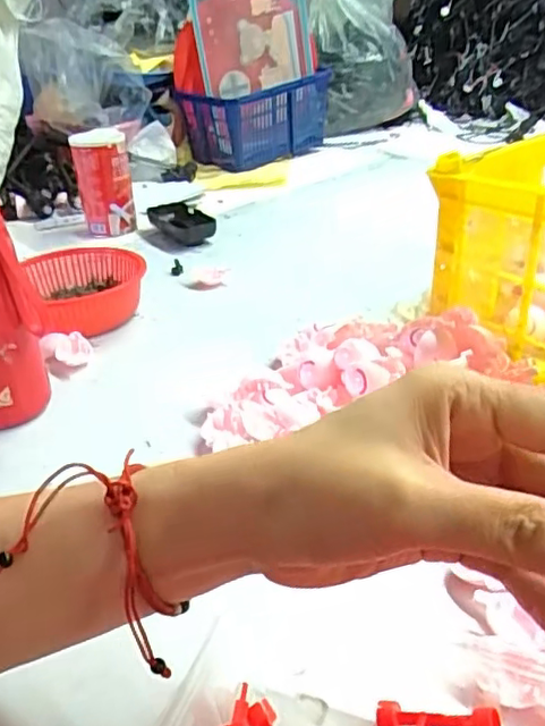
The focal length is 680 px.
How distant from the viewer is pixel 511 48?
4.127ft

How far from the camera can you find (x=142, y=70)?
1.083 metres

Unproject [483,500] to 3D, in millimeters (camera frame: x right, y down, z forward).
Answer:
(57, 37, 182)

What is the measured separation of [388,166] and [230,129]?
254 millimetres

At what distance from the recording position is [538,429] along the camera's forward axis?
20.2cm

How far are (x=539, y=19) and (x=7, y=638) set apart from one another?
4.513 feet

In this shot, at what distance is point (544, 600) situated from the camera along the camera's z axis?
20.1cm

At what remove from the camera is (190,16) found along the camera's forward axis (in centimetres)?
104.5

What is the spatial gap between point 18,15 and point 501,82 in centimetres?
81.6

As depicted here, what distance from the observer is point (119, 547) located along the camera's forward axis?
0.222 m

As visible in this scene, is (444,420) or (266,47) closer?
(444,420)

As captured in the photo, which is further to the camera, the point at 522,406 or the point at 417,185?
the point at 417,185

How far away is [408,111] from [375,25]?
6.16 inches

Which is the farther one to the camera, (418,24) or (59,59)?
(418,24)

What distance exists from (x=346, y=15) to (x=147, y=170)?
449mm

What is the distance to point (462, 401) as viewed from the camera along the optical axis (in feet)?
0.682

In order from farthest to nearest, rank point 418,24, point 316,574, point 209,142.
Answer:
point 418,24 → point 209,142 → point 316,574

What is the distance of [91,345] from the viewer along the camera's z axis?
22.64 inches

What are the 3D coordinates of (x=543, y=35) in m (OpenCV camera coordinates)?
(0.480, -0.577, 1.272)

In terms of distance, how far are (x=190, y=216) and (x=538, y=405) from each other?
0.693m

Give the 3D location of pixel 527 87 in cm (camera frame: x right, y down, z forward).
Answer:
(44.7, -48.0, 125.0)

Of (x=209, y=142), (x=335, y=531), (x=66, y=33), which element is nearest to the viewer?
(x=335, y=531)

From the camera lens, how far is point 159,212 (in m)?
0.860
